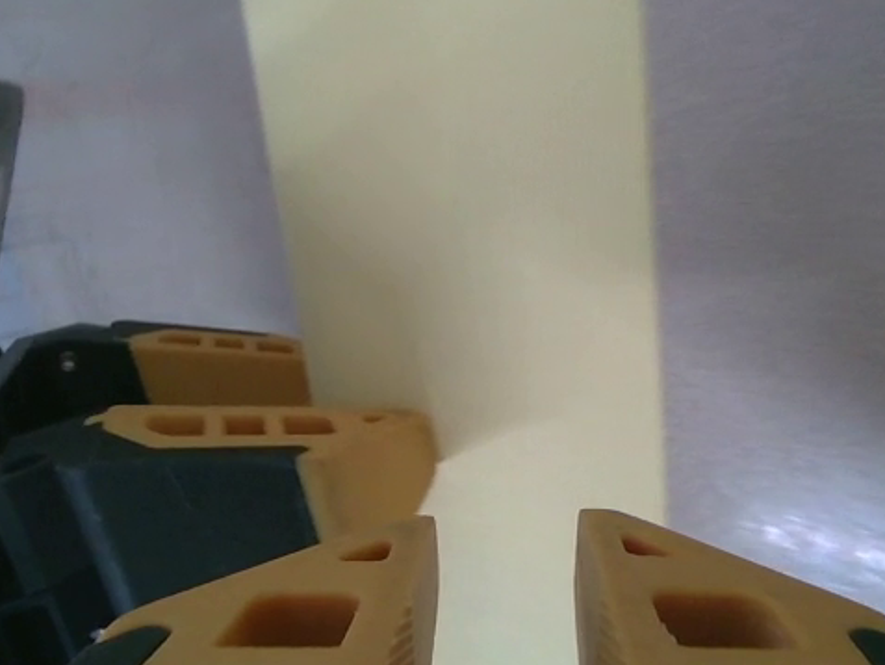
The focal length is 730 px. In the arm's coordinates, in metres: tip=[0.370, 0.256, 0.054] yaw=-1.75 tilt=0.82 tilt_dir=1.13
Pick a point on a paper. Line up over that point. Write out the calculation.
Paper: pixel (448, 67)
Where the gripper would land: (693, 437)
Error right in the picture: about -0.058 m
Error up in the picture: about 0.059 m
Picture right, in the arm's axes = (cos(yaw), sin(yaw)) = (cos(-1.75), sin(-1.75)) = (-0.178, -0.984)
Picture up, in the arm's axes = (-sin(yaw), cos(yaw)) = (0.984, -0.178)
Move = error right * picture right + error up * picture up = -0.058 * (-0.178, -0.984) + 0.059 * (0.984, -0.178) = (0.068, 0.047) m
Goal = tip + move = (0.370, 0.256) + (0.068, 0.047) = (0.438, 0.303) m
Length of the move = sqrt(0.068^2 + 0.047^2) = 0.083 m
Lined up already (within 0.02 m)? 0.083 >= 0.02, so no
